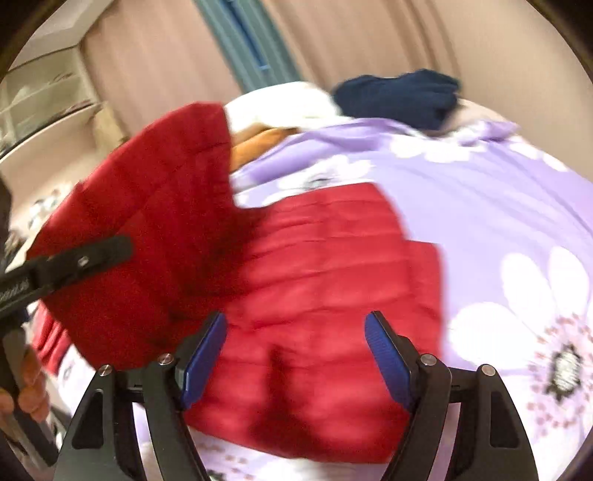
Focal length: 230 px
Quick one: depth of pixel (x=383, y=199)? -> Around 241 millimeters.
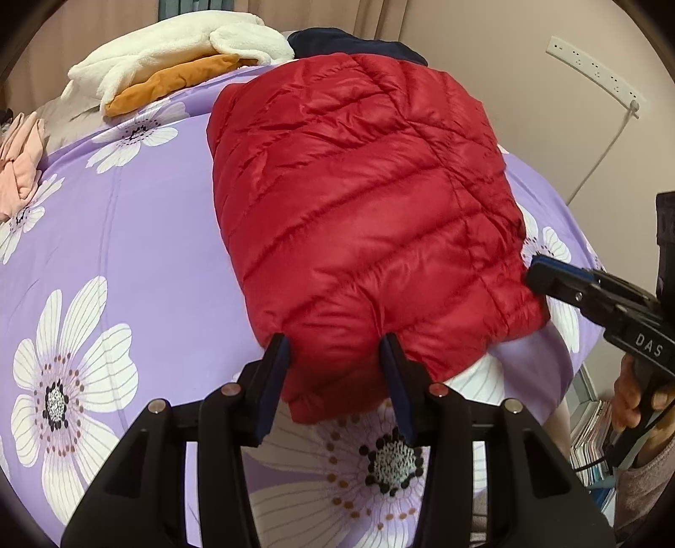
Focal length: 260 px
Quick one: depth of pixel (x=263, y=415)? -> Around 74 millimeters.
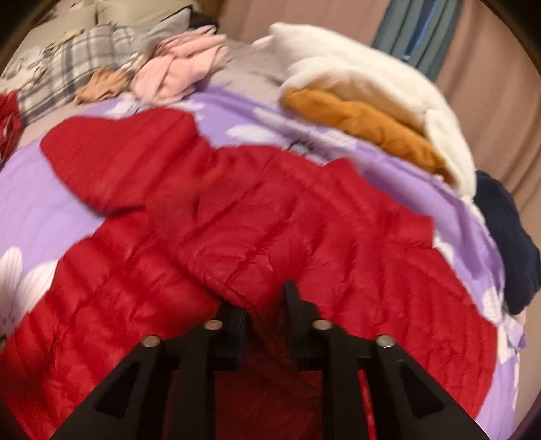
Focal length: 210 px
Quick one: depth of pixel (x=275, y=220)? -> Around 160 millimeters.
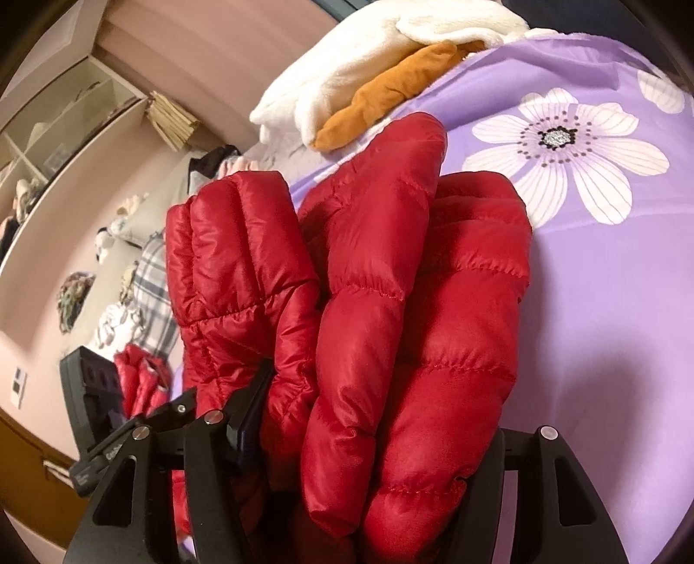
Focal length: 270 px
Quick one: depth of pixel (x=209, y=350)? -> Around 109 millimeters.
